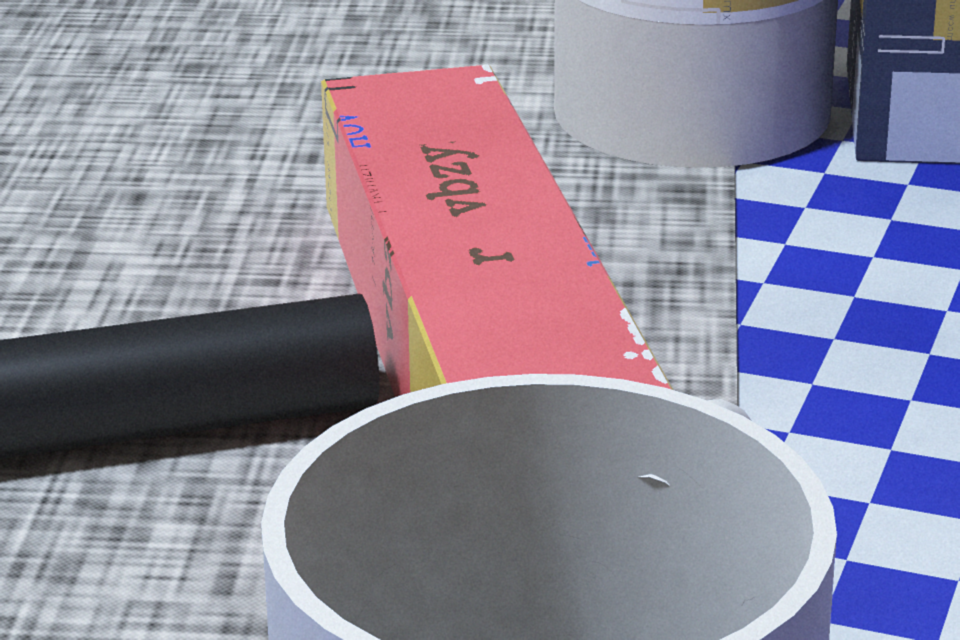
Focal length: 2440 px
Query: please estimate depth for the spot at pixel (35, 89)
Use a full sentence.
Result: The spot at pixel (35, 89) lies at roughly 68.9 cm from the camera.
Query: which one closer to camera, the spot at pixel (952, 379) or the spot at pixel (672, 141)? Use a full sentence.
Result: When the spot at pixel (952, 379) and the spot at pixel (672, 141) are compared by distance to the camera, the closer is the spot at pixel (952, 379).
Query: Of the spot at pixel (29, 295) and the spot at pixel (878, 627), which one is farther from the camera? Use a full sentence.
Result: For the spot at pixel (878, 627) versus the spot at pixel (29, 295), the deeper object is the spot at pixel (29, 295).
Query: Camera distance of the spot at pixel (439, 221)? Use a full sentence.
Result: The depth at the spot at pixel (439, 221) is 52.9 cm.
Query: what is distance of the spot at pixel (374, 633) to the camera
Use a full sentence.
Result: The distance from the camera to the spot at pixel (374, 633) is 36.7 cm.
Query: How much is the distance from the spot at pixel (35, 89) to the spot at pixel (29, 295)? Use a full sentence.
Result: Measured point to point, the spot at pixel (35, 89) and the spot at pixel (29, 295) are 12.7 cm apart.
